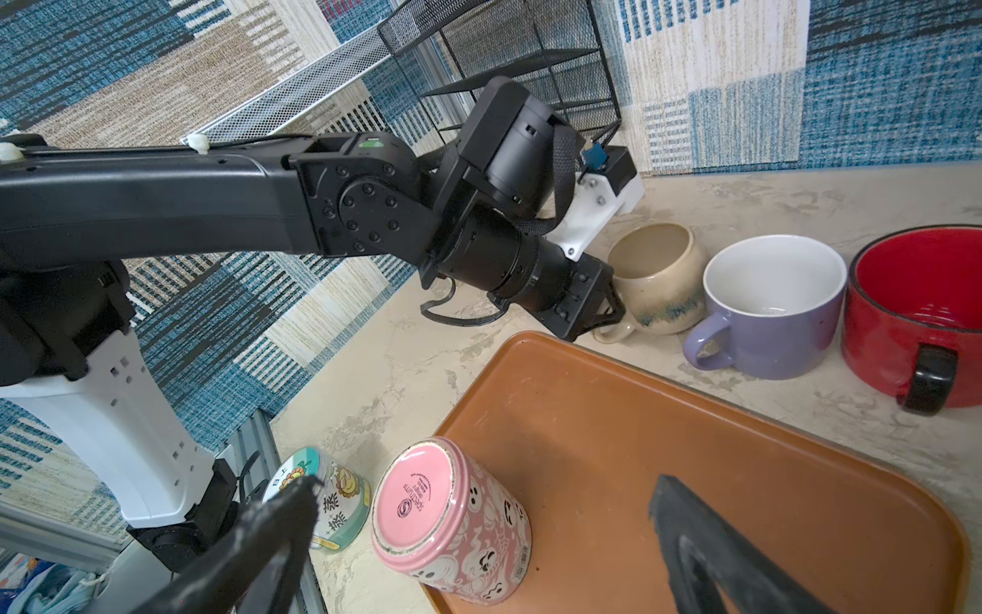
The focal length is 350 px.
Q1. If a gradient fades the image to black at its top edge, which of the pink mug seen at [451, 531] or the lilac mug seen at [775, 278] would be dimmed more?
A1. The lilac mug

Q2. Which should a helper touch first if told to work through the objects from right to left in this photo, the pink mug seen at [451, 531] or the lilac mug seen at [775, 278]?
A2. The lilac mug

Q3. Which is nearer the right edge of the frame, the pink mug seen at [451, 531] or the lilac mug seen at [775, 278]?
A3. The lilac mug

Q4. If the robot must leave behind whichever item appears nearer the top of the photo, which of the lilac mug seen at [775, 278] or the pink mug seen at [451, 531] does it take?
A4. The pink mug

